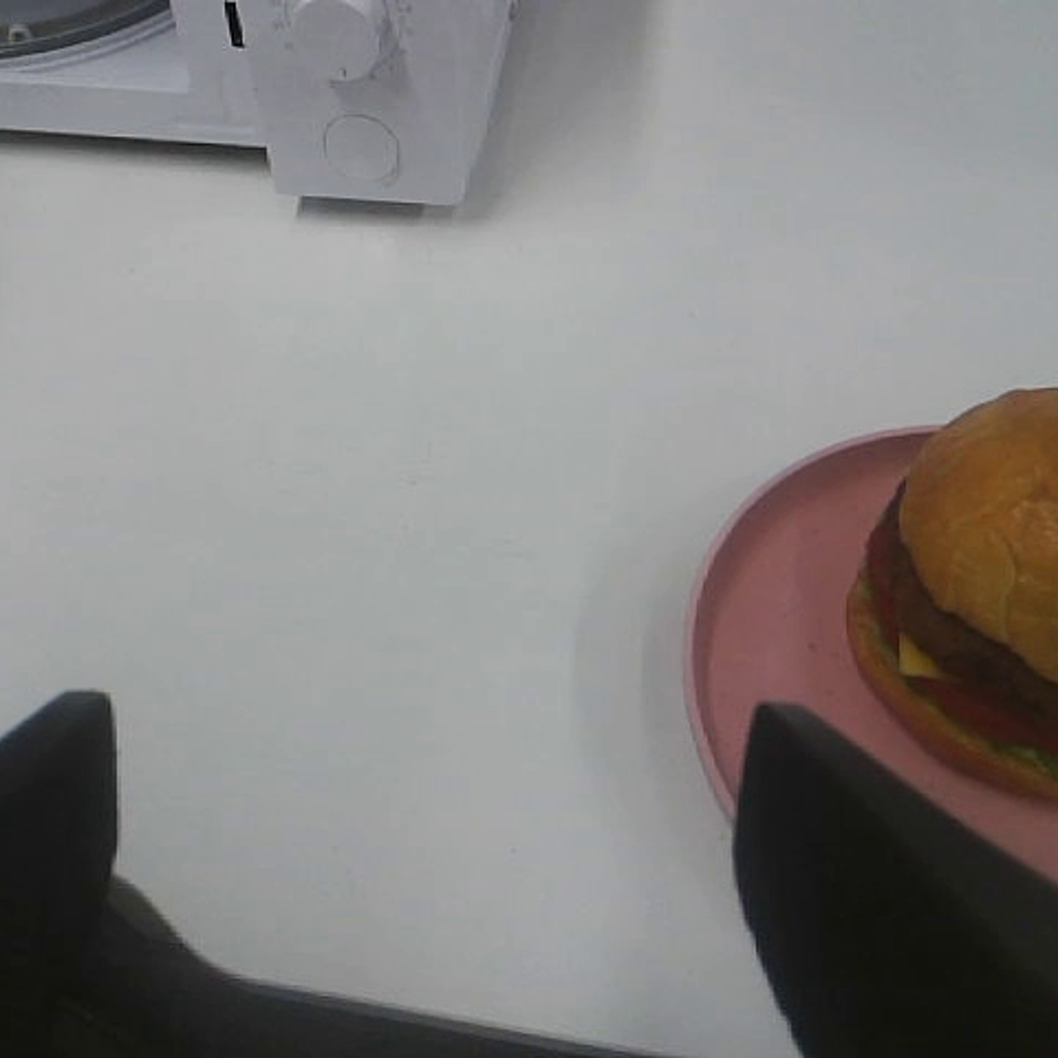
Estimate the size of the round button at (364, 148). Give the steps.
True span ≈ 3.4 cm
Edge pixels: (325, 148), (397, 148)
Apparent span = 397 - 325 = 72 px
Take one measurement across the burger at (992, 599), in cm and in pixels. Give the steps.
True span ≈ 11.1 cm
Edge pixels: (992, 402), (992, 781)
Apparent span = 781 - 402 = 379 px
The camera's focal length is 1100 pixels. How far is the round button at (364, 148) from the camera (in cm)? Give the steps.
Distance = focal length * true span / apparent span = 1100 * 3.4 / 72 = 51.9 cm
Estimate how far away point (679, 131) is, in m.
0.565
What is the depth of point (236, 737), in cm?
37.9
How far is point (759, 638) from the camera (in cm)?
37.5
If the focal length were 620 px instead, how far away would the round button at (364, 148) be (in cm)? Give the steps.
Distance = focal length * true span / apparent span = 620 * 3.4 / 72 = 29.3 cm
